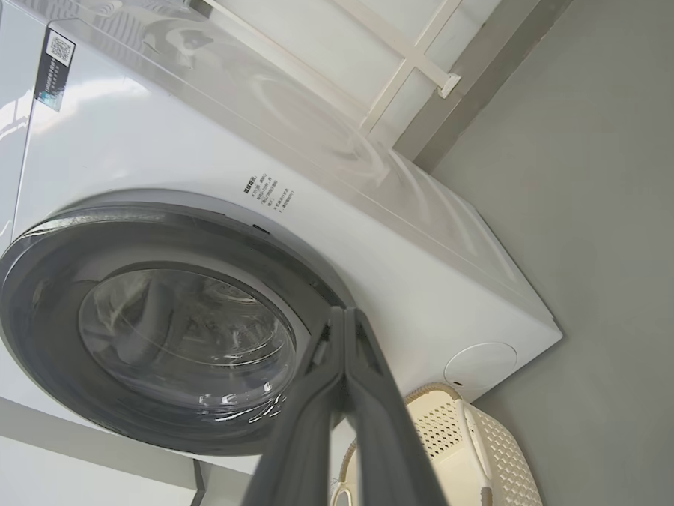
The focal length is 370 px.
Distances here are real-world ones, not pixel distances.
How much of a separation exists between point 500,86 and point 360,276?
82.6 cm

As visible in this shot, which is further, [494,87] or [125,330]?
[494,87]

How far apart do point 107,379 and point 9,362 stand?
0.13 m

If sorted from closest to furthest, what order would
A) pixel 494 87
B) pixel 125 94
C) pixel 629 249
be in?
pixel 125 94, pixel 629 249, pixel 494 87

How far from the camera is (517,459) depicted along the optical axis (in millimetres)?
433

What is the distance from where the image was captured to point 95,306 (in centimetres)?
45.0

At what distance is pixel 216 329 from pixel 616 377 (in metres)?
0.51

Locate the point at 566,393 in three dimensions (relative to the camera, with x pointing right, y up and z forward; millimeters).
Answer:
(298, -183, 467)

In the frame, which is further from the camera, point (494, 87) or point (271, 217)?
point (494, 87)

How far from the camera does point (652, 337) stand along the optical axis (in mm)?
413

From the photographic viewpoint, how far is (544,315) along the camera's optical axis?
48.1 centimetres

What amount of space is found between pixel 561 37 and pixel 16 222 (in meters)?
1.09

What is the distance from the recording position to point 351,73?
1003 mm

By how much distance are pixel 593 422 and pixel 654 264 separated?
0.686 feet

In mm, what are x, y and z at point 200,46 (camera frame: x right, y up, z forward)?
(-171, 259, 457)

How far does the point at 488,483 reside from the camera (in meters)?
0.36

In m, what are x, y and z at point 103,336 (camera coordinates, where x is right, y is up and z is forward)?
(-0.319, -0.115, 0.492)

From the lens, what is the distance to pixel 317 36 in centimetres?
95.0

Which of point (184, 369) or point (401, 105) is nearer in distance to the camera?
point (184, 369)

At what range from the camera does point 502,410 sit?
0.53 metres

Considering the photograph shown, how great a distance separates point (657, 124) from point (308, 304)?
577mm

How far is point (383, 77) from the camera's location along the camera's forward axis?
101.2 centimetres

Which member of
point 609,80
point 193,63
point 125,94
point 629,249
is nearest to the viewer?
point 125,94
